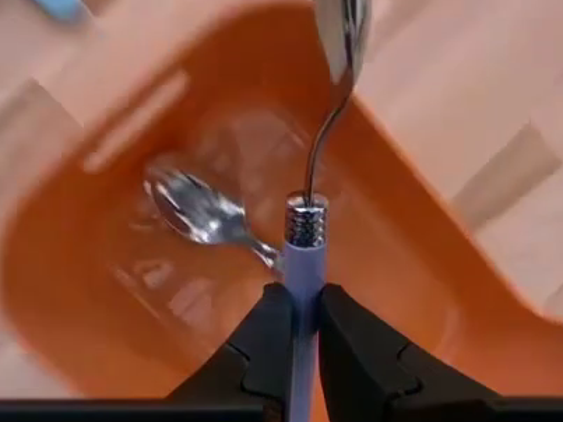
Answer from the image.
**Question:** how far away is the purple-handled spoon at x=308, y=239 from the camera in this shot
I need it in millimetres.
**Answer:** About 95 mm from the camera.

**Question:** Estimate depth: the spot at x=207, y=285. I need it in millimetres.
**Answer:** Close to 215 mm.

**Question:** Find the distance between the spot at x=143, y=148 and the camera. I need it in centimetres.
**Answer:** It's about 19.7 cm away.

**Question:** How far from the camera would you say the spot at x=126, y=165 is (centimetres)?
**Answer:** 19.6 cm or so.

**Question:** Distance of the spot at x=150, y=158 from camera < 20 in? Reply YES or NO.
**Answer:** YES

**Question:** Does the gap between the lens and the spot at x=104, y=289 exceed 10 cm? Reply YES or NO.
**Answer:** YES

